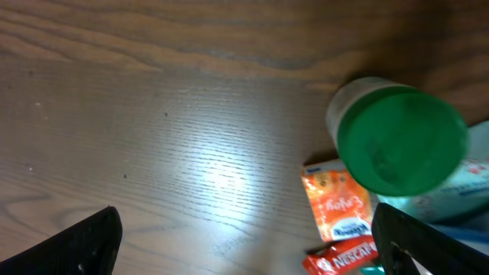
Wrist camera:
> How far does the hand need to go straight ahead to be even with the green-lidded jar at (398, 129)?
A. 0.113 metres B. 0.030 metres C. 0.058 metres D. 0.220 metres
C. 0.058 metres
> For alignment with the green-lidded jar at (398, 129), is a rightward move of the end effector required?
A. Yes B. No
A. Yes
